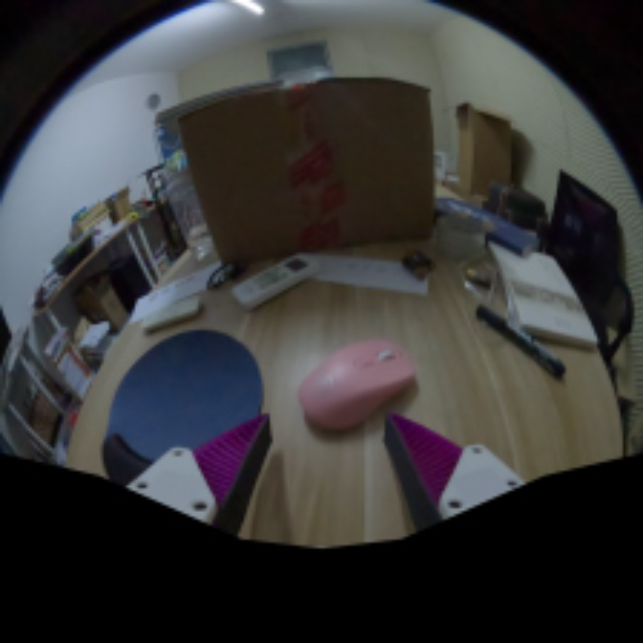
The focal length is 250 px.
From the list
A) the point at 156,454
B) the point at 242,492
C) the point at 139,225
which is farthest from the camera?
the point at 139,225

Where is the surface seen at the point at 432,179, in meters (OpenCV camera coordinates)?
(0.192, -0.247, 0.357)

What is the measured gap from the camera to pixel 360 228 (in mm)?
418

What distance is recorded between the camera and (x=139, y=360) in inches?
11.54

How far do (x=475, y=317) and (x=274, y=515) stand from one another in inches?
12.06

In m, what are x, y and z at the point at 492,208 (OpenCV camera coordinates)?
(1.210, -0.800, 1.335)

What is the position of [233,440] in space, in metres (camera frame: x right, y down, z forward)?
(-0.047, 0.063, 0.117)

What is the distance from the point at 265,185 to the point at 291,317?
22.0 centimetres

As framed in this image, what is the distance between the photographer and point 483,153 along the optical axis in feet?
4.149

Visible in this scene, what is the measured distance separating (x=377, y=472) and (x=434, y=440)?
0.084 metres

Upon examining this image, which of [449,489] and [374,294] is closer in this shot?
[449,489]

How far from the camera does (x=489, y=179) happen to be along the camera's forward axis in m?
1.404

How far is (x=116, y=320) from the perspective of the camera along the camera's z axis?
5.246ft

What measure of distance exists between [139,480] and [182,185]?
0.540 meters

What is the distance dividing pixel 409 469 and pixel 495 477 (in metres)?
0.043

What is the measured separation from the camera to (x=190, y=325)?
0.339 metres

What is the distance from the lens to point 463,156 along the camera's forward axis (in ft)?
4.974

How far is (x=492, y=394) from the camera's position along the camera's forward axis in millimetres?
196

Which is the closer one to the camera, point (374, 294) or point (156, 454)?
point (156, 454)

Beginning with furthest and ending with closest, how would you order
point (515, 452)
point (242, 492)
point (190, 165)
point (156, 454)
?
1. point (190, 165)
2. point (156, 454)
3. point (515, 452)
4. point (242, 492)

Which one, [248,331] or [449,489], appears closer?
[449,489]

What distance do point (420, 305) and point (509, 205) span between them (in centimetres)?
158.8

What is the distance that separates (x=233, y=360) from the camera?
272mm
